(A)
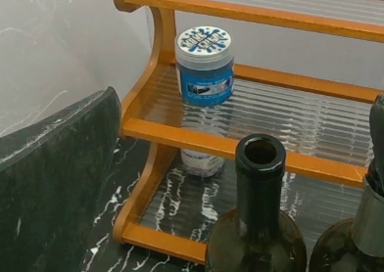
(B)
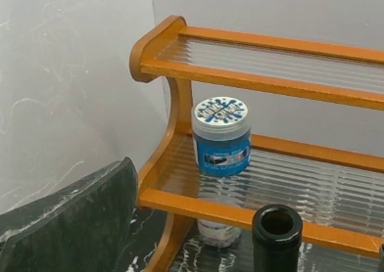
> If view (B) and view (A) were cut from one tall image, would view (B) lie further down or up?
up
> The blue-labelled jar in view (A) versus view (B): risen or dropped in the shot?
risen
